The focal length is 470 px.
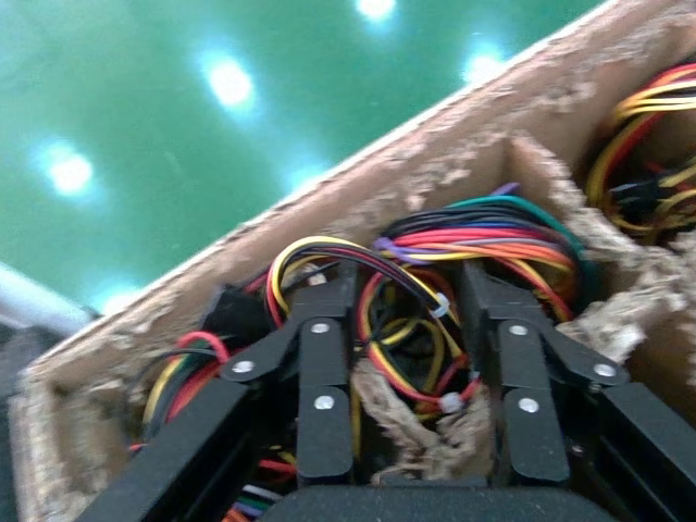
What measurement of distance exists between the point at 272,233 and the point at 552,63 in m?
0.130

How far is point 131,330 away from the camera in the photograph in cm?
17.3

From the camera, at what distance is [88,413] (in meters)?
0.172

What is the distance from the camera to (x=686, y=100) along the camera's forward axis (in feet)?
0.570

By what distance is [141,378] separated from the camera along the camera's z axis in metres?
0.180

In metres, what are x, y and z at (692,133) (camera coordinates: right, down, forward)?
(0.151, -0.056, 0.197)

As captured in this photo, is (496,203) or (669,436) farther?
(496,203)

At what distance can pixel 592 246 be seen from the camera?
16.2 cm

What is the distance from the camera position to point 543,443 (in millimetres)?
82

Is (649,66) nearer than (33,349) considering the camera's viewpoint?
Yes

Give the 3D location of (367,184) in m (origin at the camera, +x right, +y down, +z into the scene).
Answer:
(0.007, -0.029, 0.178)

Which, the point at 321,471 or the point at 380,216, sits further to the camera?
the point at 380,216

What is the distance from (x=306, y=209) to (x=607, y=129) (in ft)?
0.494

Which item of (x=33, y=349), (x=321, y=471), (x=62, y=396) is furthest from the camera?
(x=33, y=349)

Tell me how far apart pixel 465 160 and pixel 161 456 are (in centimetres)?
14.9

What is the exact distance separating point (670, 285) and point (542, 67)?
98mm

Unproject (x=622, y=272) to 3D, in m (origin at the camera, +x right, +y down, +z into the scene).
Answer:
(0.094, 0.004, 0.155)

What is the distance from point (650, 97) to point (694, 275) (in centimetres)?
8.9

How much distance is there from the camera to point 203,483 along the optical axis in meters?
0.089

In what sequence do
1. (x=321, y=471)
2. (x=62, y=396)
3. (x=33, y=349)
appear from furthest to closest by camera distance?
(x=33, y=349), (x=62, y=396), (x=321, y=471)

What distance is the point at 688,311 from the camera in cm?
14.0

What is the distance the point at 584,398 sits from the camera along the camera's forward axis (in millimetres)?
99

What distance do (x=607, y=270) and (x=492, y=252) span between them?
0.044 m
